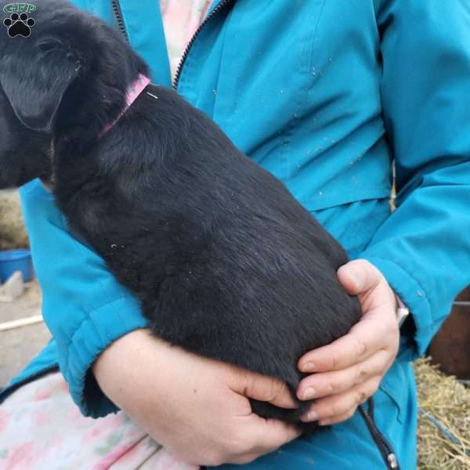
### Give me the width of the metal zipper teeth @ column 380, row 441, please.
8 mm

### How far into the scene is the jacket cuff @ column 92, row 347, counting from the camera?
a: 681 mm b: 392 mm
a

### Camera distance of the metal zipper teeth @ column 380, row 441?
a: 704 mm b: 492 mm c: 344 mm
a

